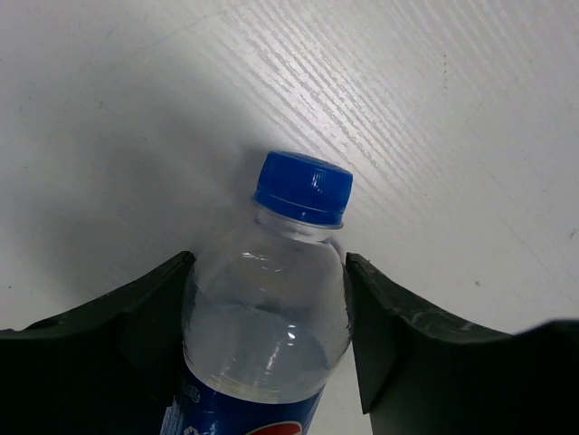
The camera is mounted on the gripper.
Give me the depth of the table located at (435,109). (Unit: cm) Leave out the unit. 14.2
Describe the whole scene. A clear plastic bottle with a blue cap and a mostly blue label sits between two dark gripper fingers. Behind it is a plain, pale grey surface with a patch of fine streaks and some soft shadows.
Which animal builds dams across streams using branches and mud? The beaver builds dams from branches and mud.
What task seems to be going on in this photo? The gripper seems to be grasping or about to grasp a plastic bottle.
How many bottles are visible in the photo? There is one bottle.
